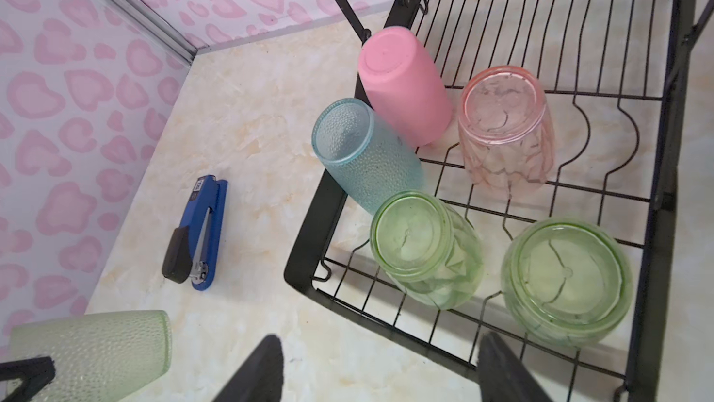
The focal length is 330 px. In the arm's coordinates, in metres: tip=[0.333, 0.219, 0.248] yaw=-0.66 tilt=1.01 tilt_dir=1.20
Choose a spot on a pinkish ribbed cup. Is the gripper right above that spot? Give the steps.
Pinkish ribbed cup: at (506, 127)
Going straight down, the gripper lands at: (488, 350)
Offset right in the image ≈ 0.050 m
Offset up in the image ≈ 0.134 m
Image right, in the arm's axes = (cos(yaw), sin(yaw)) = (cos(-0.66), sin(-0.66)) = (0.790, -0.613)
Image up, in the arm's axes = (-sin(yaw), cos(yaw)) = (0.613, 0.790)
Move = offset right × image right + offset up × image up = 0.050 × (0.790, -0.613) + 0.134 × (0.613, 0.790) = (0.122, 0.075) m
Goal = tip + move = (0.333, 0.219) + (0.122, 0.075) = (0.455, 0.294) m
Length of the move = √(0.122² + 0.075²) = 0.143 m
Lined up (within 0.02 m)? 0.143 ≥ 0.02, so no
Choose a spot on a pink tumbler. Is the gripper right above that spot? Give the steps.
Pink tumbler: at (405, 86)
Going straight down, the gripper lands at: (488, 350)
Offset right in the image ≈ -0.022 m
Offset up in the image ≈ 0.189 m
Image right, in the arm's axes = (cos(yaw), sin(yaw)) = (cos(-0.66), sin(-0.66)) = (0.790, -0.613)
Image up, in the arm's axes = (-sin(yaw), cos(yaw)) = (0.613, 0.790)
Move = offset right × image right + offset up × image up = -0.022 × (0.790, -0.613) + 0.189 × (0.613, 0.790) = (0.098, 0.163) m
Goal = tip + move = (0.333, 0.219) + (0.098, 0.163) = (0.431, 0.382) m
Length of the move = √(0.098² + 0.163²) = 0.190 m
Lined up (within 0.02 m)? 0.190 ≥ 0.02, so no
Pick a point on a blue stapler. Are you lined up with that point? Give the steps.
Blue stapler: at (199, 235)
Going straight down, the gripper lands at: (488, 350)
Offset right in the image ≈ -0.359 m
Offset up in the image ≈ 0.135 m
Image right, in the arm's axes = (cos(yaw), sin(yaw)) = (cos(-0.66), sin(-0.66)) = (0.790, -0.613)
Image up, in the arm's axes = (-sin(yaw), cos(yaw)) = (0.613, 0.790)
Move = offset right × image right + offset up × image up = -0.359 × (0.790, -0.613) + 0.135 × (0.613, 0.790) = (-0.201, 0.327) m
Goal = tip + move = (0.333, 0.219) + (-0.201, 0.327) = (0.132, 0.546) m
Length of the move = √((-0.201)² + 0.327²) = 0.384 m
Lined up (within 0.02 m)? 0.384 ≥ 0.02, so no
